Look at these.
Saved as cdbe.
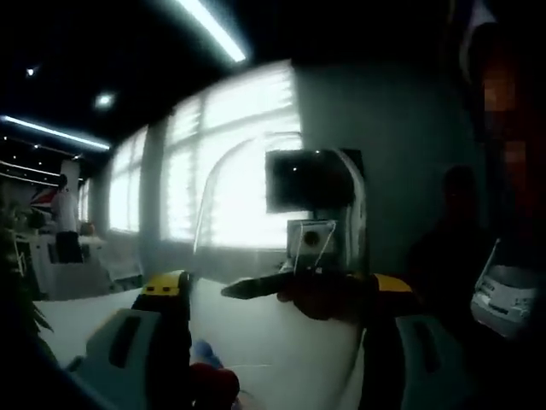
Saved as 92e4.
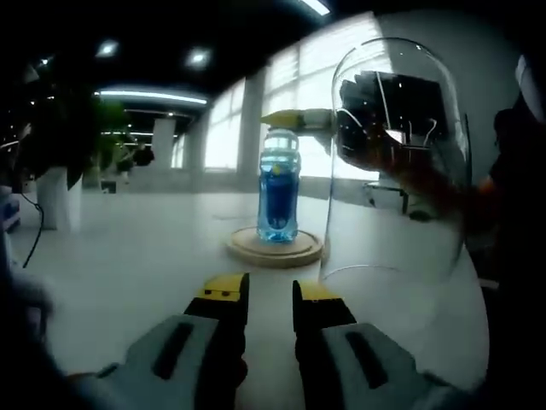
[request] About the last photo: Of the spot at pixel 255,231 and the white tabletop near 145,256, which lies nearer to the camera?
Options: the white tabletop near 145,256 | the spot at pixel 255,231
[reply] the white tabletop near 145,256
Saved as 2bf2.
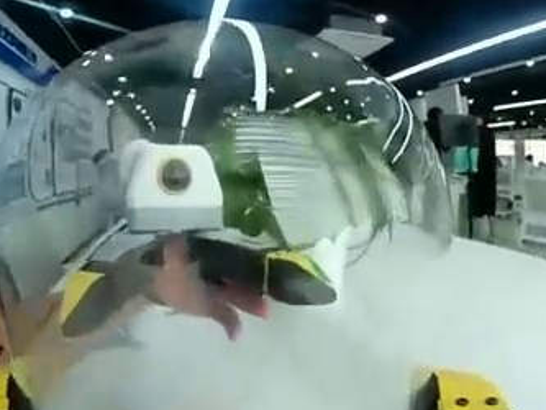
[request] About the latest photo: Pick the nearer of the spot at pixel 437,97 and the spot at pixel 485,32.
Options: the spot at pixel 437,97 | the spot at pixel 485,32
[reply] the spot at pixel 485,32
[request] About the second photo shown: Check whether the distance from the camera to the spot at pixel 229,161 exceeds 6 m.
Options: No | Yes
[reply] No
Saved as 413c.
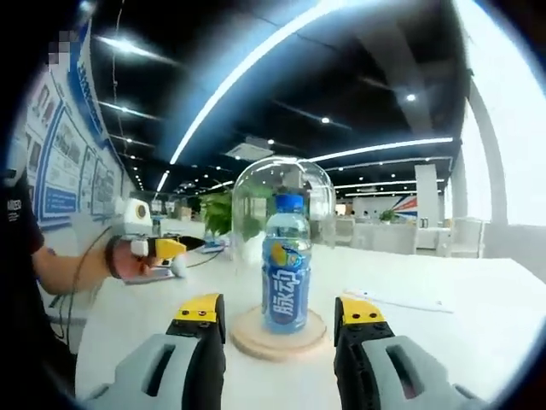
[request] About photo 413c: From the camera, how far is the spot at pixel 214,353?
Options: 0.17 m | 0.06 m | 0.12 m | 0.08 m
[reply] 0.06 m
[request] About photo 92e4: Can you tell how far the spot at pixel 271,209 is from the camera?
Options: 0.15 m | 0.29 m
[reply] 0.29 m
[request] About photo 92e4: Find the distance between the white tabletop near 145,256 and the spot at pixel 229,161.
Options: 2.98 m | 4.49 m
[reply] 2.98 m
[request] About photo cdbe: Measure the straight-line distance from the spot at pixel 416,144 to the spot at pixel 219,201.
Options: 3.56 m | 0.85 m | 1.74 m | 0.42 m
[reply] 1.74 m
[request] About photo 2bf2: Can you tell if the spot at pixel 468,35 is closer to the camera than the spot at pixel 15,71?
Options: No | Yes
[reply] No
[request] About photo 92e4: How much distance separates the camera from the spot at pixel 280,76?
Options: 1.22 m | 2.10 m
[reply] 2.10 m
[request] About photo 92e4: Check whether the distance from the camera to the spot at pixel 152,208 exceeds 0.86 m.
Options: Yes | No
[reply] No
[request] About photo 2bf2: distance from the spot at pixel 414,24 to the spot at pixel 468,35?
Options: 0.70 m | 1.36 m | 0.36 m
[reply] 0.70 m
